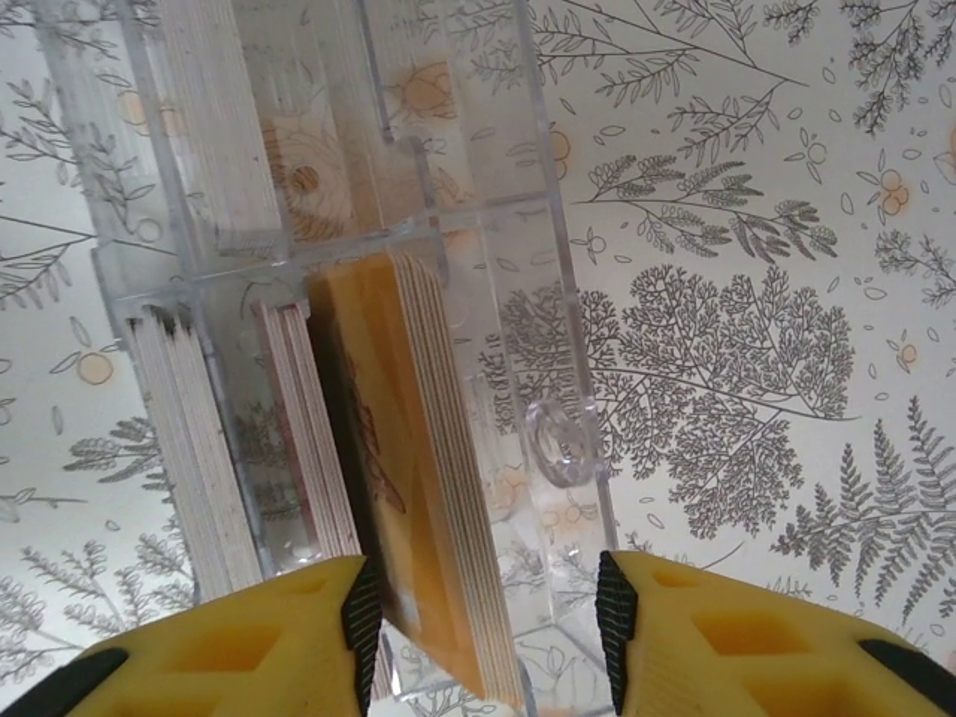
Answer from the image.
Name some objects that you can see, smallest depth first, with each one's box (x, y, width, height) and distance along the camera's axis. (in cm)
- white card stack: [130, 308, 131, 292], 12.7 cm
- clear plastic organizer: [34, 0, 581, 714], 17.6 cm

